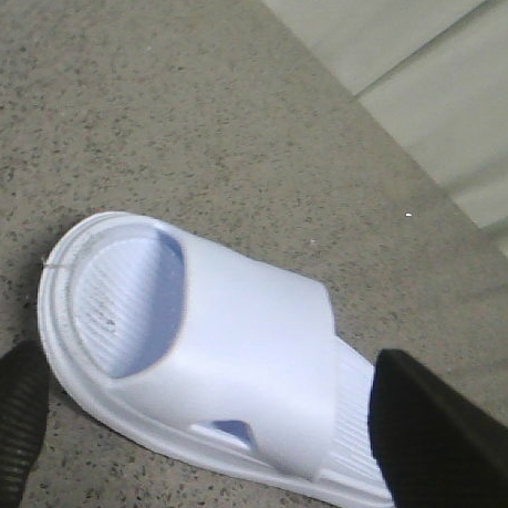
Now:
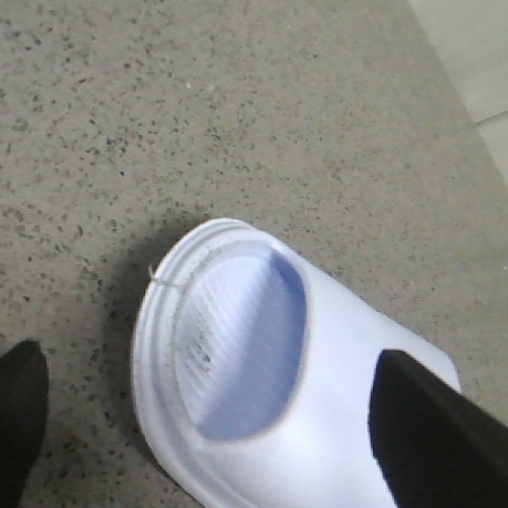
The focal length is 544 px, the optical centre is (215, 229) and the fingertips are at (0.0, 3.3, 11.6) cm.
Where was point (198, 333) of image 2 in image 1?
[98, 303]
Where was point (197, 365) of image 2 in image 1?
[101, 328]
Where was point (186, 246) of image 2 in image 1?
[71, 236]
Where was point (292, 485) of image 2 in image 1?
[193, 401]
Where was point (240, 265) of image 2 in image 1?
[130, 246]
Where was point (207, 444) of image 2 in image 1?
[115, 382]
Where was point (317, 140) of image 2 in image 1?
[195, 137]
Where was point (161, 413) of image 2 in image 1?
[70, 365]
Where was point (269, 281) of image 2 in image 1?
[162, 256]
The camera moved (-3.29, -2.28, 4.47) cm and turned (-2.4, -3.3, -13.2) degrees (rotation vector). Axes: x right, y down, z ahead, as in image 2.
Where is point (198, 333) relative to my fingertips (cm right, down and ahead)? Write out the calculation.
Match in image 1: (98, 303)
Lens distortion: small
With the camera's turn undone = (98, 303) rotated by (2.4, 3.3, 13.2) degrees = (120, 255)
Shift in x = 120 - 198 = -78 px
Pixels from centre = 120 - 215 = -95 px
Depth = (focal length · move right - pixels from centre · move ahead) / shift = (544 · (-3.29) - (-95) · 4.47) / (-78) = (-1789.76 - (-424.65)) / (-78) = -1365.11 / (-78) = 17.5 cm
Right of the camera = (x - centre x) · depth / focal length = (198 - 215) · 17.5 / 544 = -0.5 cm
Down from the camera = (y - centre y) · depth / focal length = (333 - 229) · 17.5 / 544 = 3.3 cm
Offset = (right, down, depth) - fingertips = (-0.5, 3.3, 17.5) - (0.0, 3.3, 11.6) = (-0.5, 0.0, 5.9) cm
Would closing now pinch that exact spot? no
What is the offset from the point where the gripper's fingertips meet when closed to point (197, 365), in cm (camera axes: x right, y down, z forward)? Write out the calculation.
Match in image 1: (101, 328)
Lens distortion: small
With the camera's turn undone = (101, 328) rotated by (2.4, 3.3, 13.2) degrees = (117, 279)
Shift in y = 279 - 365 = -86 px
Pixels from centre = 279 - 229 = 50 px
Depth = (focal length · move down - pixels from centre · move ahead) / shift = (544 · (-2.28) - 50 · 4.47) / (-86) = (-1240.32 - 223.5) / (-86) = -1463.82 / (-86) = 17.0 cm
Right of the camera = (x - centre x) · depth / focal length = (197 - 215) · 17.0 / 544 = -0.6 cm
Down from the camera = (y - centre y) · depth / focal length = (365 - 229) · 17.0 / 544 = 4.2 cm
Offset = (right, down, depth) - fingertips = (-0.6, 4.2, 17.0) - (0.0, 3.3, 11.6) = (-0.6, 0.9, 5.4) cm
Would closing now pinch that exact spot? no
